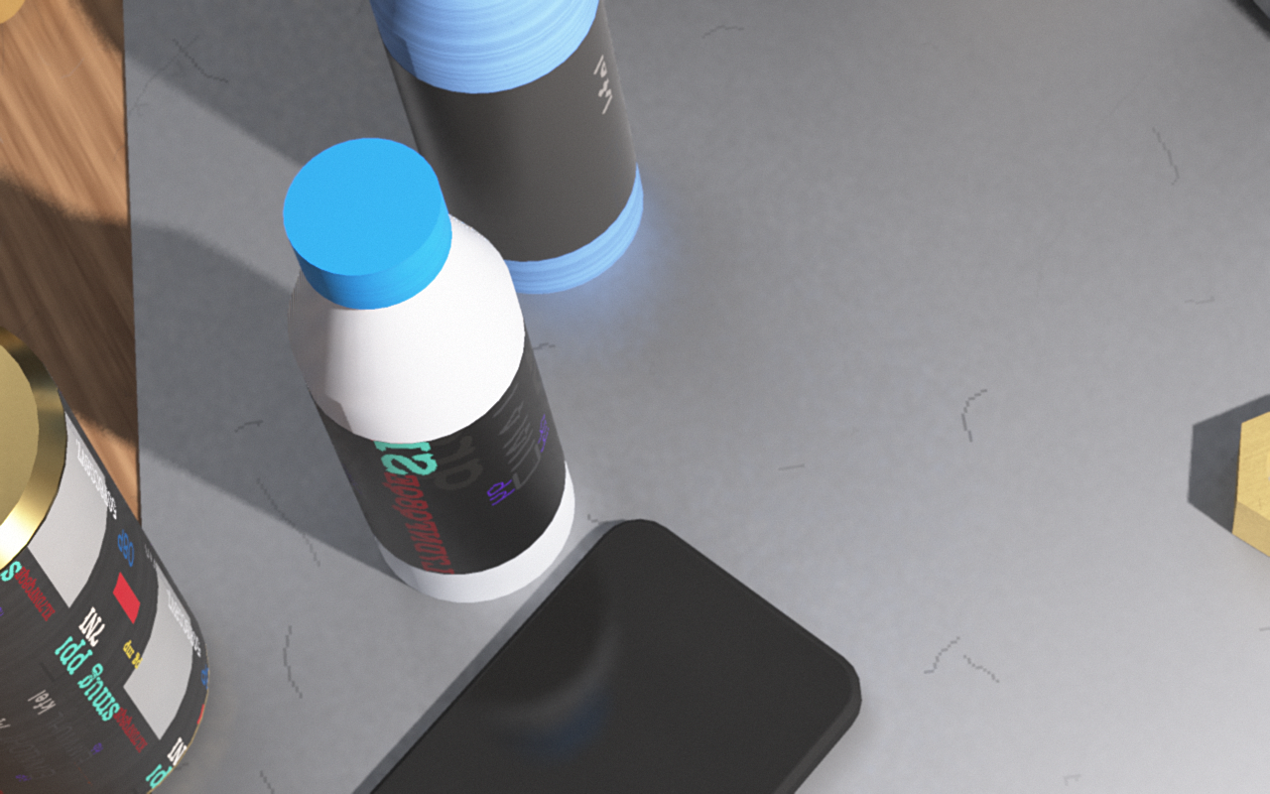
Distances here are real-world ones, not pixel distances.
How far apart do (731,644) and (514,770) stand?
0.177 ft

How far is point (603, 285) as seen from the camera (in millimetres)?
709

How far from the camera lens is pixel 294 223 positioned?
1.869 ft

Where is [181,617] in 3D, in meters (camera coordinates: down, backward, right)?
(0.047, -0.648, -0.097)

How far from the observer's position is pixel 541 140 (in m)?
0.654

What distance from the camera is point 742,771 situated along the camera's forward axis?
2.100 ft

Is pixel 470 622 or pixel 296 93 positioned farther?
pixel 296 93

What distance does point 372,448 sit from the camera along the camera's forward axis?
0.611 m

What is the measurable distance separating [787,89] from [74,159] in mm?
175

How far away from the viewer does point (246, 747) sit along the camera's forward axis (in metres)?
0.664

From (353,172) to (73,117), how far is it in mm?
198

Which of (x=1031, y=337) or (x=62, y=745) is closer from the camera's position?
(x=62, y=745)

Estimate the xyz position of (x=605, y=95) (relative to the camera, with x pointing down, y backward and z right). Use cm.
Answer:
(-6.6, -66.3, -0.6)

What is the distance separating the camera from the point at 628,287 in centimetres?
70.8

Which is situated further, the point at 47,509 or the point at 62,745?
the point at 62,745

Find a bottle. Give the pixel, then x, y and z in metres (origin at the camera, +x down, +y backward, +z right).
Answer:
(424, 375), at (-0.004, -0.589, -0.041)

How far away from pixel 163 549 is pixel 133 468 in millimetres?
23

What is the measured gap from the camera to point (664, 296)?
27.77 inches
